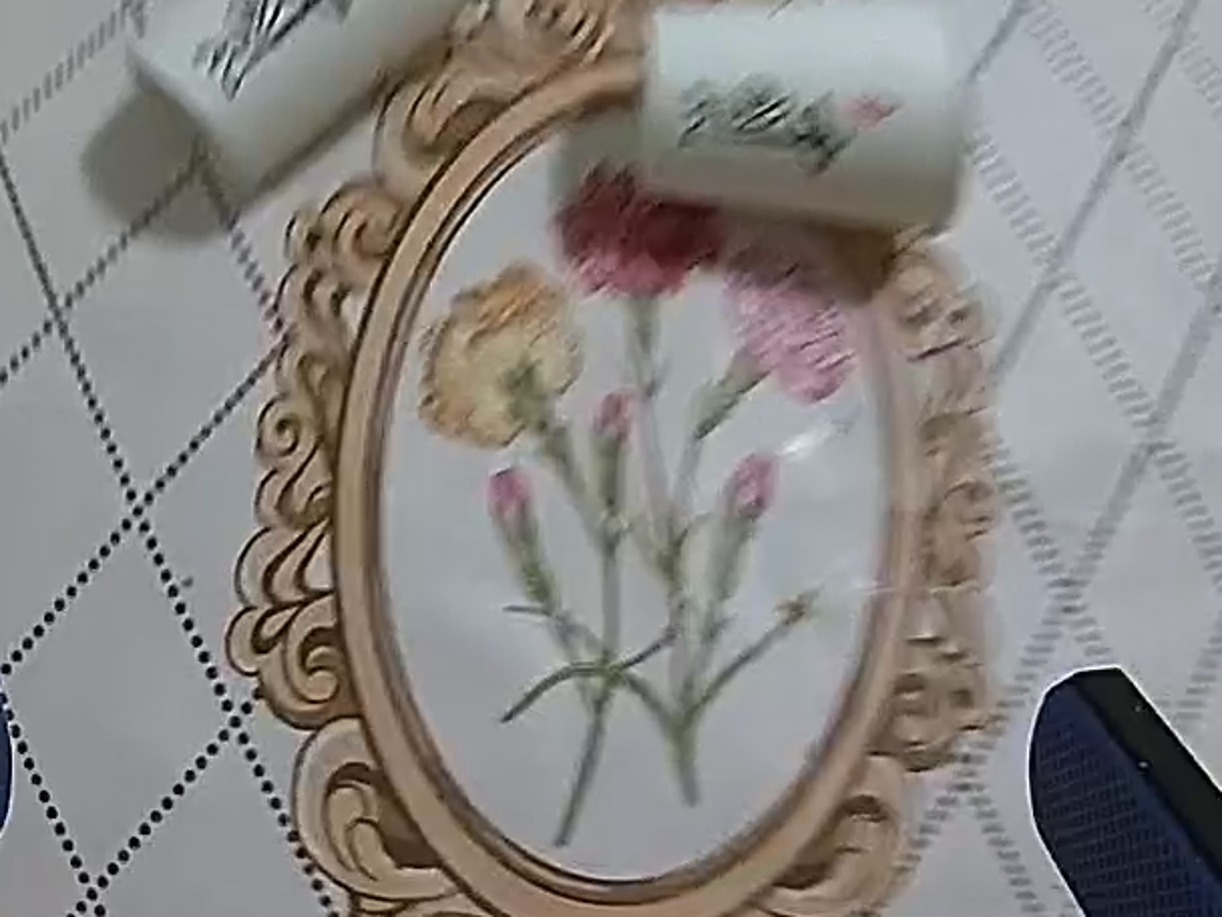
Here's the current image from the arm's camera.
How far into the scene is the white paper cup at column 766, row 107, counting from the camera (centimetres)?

Roughly 32.5 cm.

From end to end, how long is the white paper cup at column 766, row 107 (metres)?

I make the white paper cup at column 766, row 107 about 0.090 m.

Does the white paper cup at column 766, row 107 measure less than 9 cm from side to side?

Yes.

